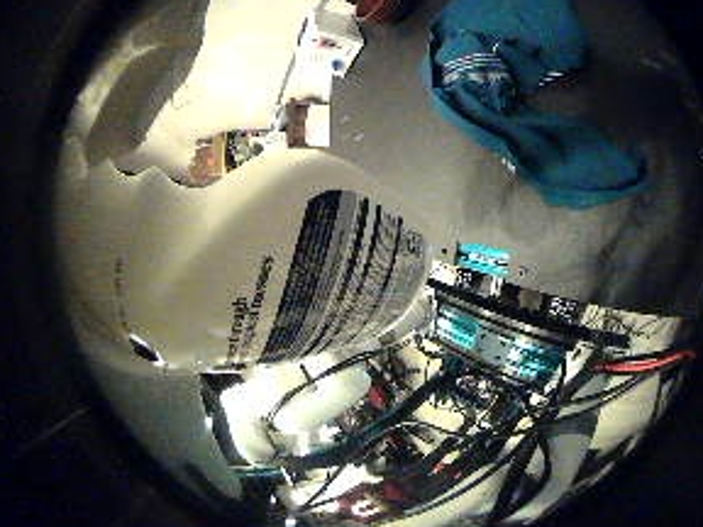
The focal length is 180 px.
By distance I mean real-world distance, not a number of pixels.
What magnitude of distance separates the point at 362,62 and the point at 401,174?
0.434 meters

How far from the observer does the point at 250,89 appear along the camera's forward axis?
88.3 cm

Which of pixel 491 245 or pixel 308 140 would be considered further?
pixel 308 140

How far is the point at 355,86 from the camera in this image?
0.413 metres

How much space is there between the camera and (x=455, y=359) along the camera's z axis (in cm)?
49.9

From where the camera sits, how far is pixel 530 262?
17.7 cm

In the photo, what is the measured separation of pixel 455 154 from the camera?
0.229m

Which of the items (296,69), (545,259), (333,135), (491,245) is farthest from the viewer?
(296,69)

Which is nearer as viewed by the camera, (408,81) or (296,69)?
(408,81)

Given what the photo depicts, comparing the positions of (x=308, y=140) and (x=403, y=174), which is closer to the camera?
(x=403, y=174)

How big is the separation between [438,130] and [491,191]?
5.90 inches

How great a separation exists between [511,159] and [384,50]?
0.470 m

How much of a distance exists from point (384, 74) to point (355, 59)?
23.3 cm

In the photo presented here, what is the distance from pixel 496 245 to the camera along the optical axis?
0.218 metres

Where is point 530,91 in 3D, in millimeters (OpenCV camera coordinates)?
(220, -204, 85)

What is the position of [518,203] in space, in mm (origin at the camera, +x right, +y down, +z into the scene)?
(220, -68, 170)

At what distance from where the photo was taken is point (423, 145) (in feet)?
0.911

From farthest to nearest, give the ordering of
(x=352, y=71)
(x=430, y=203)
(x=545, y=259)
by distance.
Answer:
(x=352, y=71) > (x=430, y=203) > (x=545, y=259)

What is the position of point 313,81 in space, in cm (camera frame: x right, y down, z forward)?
(-34.8, -123.5, 89.4)

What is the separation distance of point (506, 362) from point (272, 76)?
178.1 centimetres

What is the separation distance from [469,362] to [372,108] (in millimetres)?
720

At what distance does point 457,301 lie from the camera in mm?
392

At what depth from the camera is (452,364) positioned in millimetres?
510
